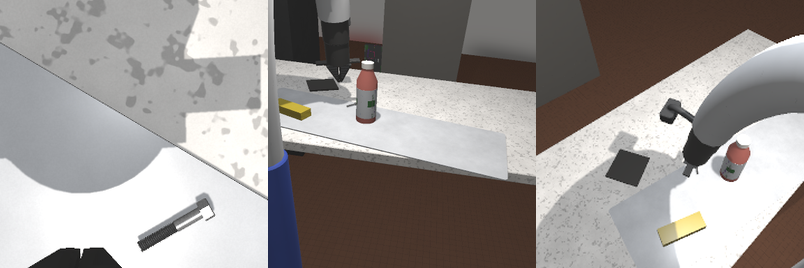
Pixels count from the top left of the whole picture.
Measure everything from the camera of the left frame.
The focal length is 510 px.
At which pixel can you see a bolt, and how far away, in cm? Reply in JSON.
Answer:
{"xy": [178, 225], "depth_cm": 21.2}

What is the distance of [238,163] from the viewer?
0.217 meters

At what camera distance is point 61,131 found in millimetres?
211

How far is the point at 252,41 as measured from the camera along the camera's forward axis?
20.9cm

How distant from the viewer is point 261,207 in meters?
0.217
